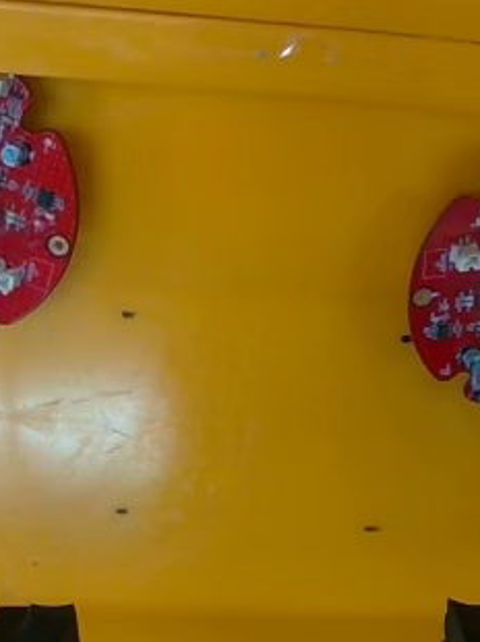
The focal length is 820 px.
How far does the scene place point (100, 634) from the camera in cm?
34.8

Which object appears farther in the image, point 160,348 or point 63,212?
point 160,348

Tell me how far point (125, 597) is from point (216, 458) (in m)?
0.079

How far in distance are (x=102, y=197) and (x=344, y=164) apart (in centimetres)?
7.5

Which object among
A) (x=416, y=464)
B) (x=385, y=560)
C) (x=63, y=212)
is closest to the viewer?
(x=63, y=212)

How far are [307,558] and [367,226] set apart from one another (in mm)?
143

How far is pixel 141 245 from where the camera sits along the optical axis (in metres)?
0.258

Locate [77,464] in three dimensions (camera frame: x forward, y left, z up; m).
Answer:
(0.303, 0.059, -0.052)

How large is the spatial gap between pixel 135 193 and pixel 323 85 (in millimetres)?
95

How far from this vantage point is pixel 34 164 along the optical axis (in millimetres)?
228

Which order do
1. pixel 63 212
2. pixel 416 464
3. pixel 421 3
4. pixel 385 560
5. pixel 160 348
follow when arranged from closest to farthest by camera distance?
1. pixel 421 3
2. pixel 63 212
3. pixel 160 348
4. pixel 416 464
5. pixel 385 560

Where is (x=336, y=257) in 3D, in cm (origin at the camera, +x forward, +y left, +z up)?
(26.2, -3.1, 2.1)

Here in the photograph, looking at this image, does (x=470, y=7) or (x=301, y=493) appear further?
(x=301, y=493)

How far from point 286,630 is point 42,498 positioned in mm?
118

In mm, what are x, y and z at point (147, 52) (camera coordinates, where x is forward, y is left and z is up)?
(166, 19, 56)

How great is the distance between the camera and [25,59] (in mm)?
166

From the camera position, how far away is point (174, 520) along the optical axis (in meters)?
0.317

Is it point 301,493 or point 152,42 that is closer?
point 152,42

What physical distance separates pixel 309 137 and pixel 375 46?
77 mm

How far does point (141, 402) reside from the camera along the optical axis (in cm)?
28.9

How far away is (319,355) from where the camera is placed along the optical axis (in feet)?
0.920

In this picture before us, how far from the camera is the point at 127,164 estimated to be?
245 mm

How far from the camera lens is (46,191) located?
0.758 feet
